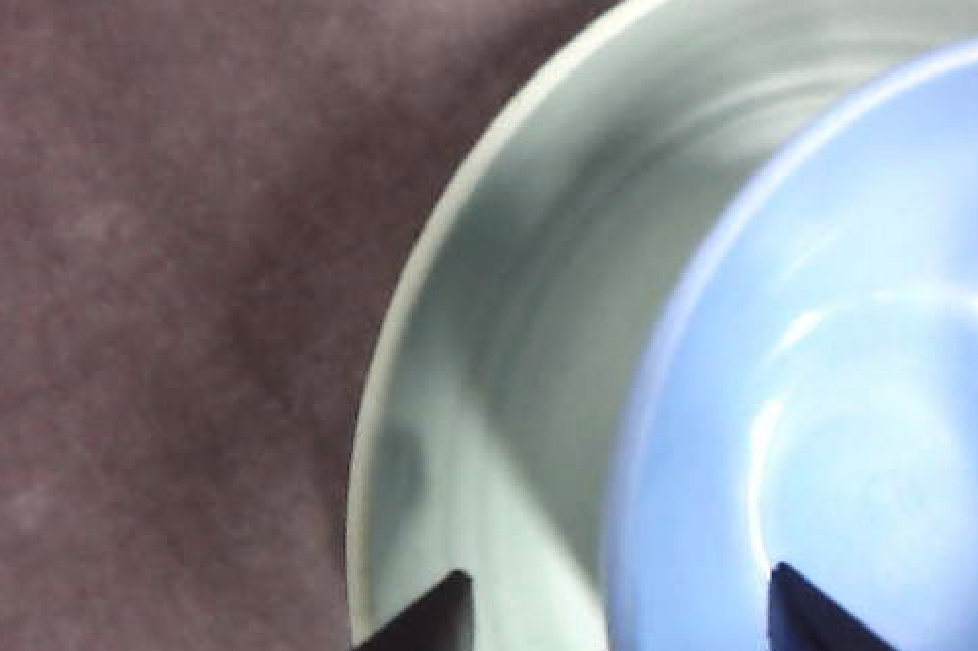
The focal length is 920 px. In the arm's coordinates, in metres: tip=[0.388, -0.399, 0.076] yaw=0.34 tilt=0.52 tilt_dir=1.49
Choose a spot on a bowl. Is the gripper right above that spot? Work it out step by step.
Bowl: pixel (976, 456)
Where the gripper would land: (631, 595)
Gap right in the picture ≈ 0.076 m
Gap up in the picture ≈ 0.019 m
Picture right, in the arm's axes = (cos(yaw), sin(yaw)) = (cos(0.34), sin(0.34)) = (0.943, 0.333)
Picture up, in the arm's axes = (-sin(yaw), cos(yaw)) = (-0.333, 0.943)
Move = gap right · picture right + gap up · picture up = 0.076 · (0.943, 0.333) + 0.019 · (-0.333, 0.943) = (0.065, 0.043) m
Target = tip + move = (0.388, -0.399) + (0.065, 0.043) = (0.453, -0.356) m
Distance to move = √(0.065² + 0.043²) = 0.078 m
Lined up (within 0.02 m)? 0.078 ≥ 0.02, so no
